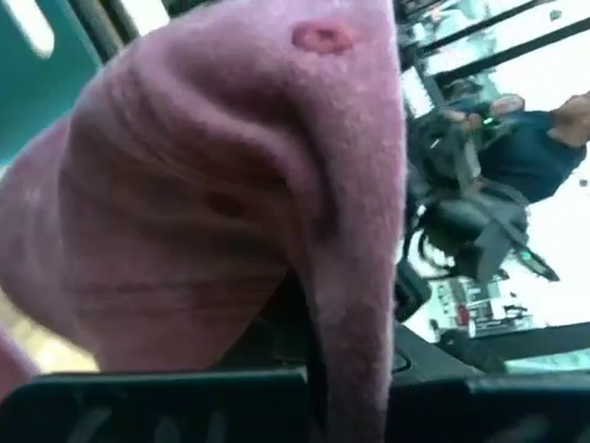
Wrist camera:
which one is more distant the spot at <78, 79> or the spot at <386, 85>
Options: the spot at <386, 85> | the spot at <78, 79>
the spot at <78, 79>
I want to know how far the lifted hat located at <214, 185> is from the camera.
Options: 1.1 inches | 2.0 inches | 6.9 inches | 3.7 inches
3.7 inches
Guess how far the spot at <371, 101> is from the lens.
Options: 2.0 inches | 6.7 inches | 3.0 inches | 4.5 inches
3.0 inches
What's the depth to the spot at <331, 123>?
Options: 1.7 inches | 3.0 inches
3.0 inches
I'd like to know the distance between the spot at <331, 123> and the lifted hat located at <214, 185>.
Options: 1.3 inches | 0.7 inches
1.3 inches
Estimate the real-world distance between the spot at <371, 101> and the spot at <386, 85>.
0.2 inches
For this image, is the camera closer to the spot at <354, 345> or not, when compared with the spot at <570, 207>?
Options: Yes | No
Yes
